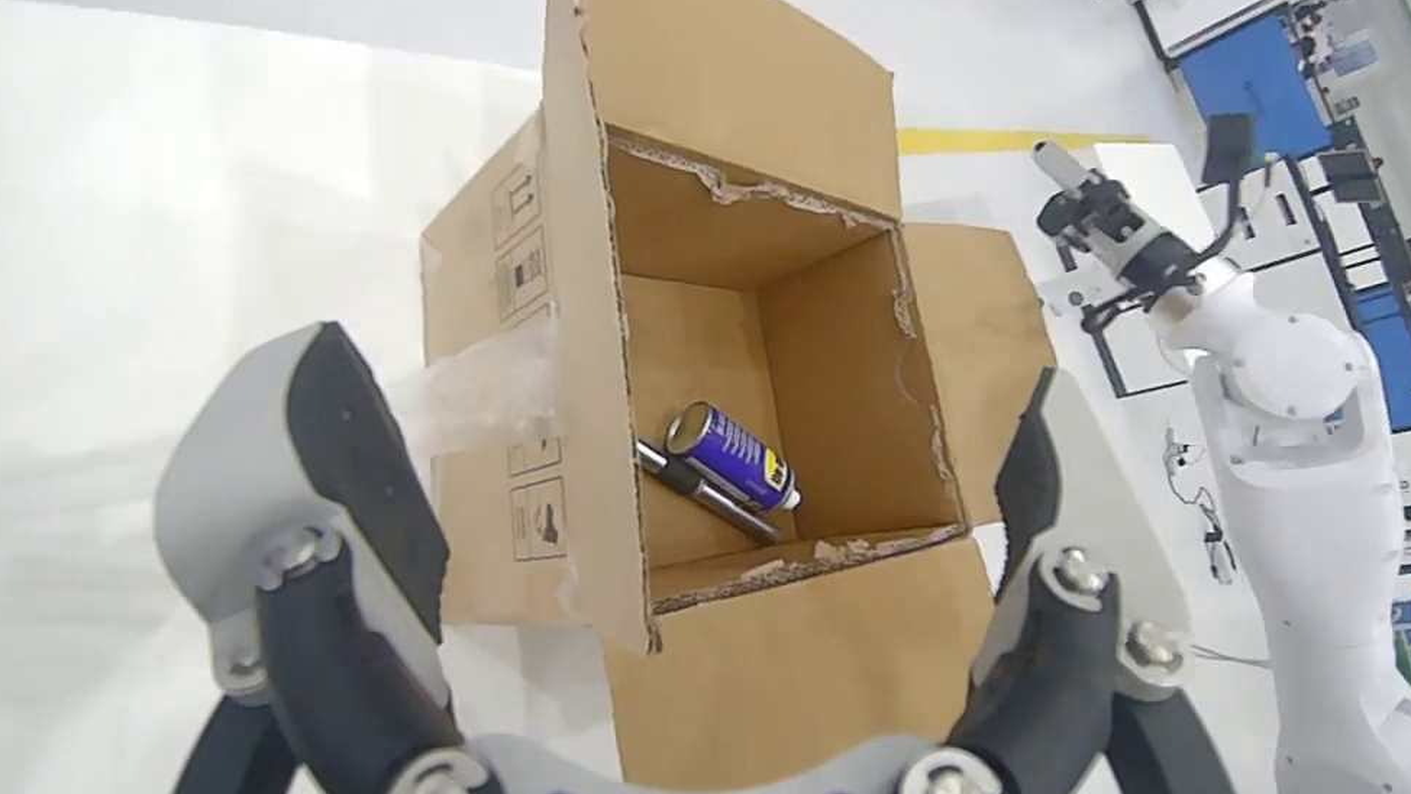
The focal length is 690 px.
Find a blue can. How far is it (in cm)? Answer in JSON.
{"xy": [701, 435], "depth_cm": 48.3}
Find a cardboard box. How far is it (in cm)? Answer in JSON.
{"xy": [694, 196], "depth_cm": 41.5}
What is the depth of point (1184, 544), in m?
3.030
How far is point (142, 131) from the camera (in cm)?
35.1
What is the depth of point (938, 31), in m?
2.797
